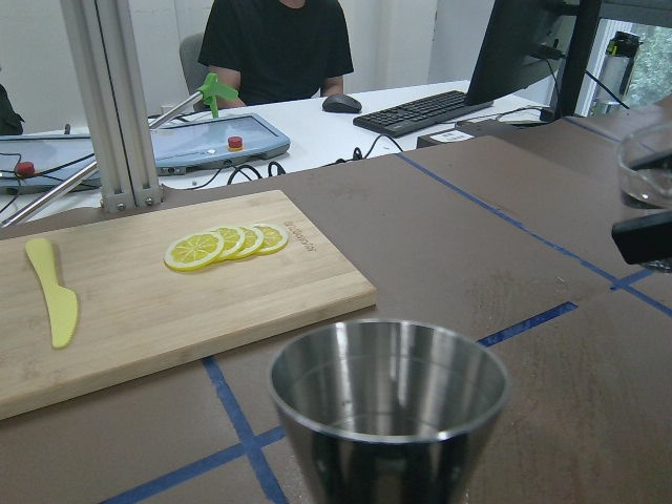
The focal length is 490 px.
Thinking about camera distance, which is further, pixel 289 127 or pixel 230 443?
pixel 289 127

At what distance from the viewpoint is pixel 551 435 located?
1.098 ft

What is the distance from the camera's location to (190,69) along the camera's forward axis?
159.9cm

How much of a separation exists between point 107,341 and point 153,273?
9.3 cm

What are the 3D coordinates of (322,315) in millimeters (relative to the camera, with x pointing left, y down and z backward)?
(12, 53, -426)

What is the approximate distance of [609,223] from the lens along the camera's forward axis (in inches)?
23.76

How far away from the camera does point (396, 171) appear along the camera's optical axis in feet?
2.369

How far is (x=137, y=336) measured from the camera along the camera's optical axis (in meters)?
0.384

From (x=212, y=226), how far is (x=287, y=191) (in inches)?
5.81

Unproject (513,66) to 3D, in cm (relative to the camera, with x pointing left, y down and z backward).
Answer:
(-34.7, -36.8, -95.4)

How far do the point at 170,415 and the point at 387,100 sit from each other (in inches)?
48.92

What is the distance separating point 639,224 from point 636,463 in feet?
0.640

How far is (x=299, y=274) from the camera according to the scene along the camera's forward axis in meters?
0.460

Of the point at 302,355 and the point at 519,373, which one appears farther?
the point at 519,373

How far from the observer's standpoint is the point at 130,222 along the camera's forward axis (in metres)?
0.536

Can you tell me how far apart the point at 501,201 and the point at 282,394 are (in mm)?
584

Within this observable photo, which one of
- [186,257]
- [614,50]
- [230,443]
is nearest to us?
[230,443]

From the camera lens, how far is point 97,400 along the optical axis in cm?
34.9

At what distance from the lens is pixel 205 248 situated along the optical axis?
0.477 meters

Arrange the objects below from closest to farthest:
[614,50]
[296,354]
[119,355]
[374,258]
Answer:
1. [296,354]
2. [119,355]
3. [374,258]
4. [614,50]

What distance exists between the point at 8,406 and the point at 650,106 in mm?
1251

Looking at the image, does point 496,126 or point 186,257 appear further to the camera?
point 496,126

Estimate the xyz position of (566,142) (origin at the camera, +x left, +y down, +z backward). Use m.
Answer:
(-0.401, -0.197, -0.852)
